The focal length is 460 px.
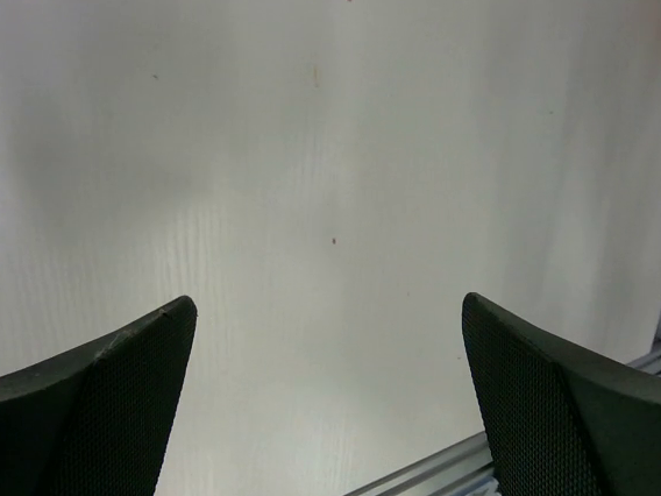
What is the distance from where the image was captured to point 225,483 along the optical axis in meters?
0.29

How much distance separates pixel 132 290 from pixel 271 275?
7.7 centimetres

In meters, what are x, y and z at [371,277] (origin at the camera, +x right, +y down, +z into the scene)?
(0.028, 0.020, 0.311)

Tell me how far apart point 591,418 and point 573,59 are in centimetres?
38.6

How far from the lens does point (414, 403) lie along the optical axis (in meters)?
0.37

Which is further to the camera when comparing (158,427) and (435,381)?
(435,381)

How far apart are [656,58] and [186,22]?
0.47 meters

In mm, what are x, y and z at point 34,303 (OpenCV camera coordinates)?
(-133, 25, 202)

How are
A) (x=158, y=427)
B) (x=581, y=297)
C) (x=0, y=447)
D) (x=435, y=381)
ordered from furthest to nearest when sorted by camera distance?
(x=581, y=297)
(x=435, y=381)
(x=158, y=427)
(x=0, y=447)

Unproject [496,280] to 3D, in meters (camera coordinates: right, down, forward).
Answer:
(0.142, 0.027, 0.391)

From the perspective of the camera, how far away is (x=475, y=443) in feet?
1.45

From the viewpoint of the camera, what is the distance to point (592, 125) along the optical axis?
0.41m

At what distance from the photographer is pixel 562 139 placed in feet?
1.30

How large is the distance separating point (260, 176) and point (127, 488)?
0.569 ft

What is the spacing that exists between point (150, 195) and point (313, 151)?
9.3 cm

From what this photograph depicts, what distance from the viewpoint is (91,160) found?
0.657 feet

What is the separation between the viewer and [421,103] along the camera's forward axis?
297mm

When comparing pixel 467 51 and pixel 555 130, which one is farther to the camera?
pixel 555 130

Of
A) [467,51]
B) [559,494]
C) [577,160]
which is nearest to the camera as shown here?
[559,494]

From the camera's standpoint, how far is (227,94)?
8.90 inches

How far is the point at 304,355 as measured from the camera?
0.30 metres

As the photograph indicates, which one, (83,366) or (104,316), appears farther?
(104,316)

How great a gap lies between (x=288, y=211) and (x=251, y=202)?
2.3 cm
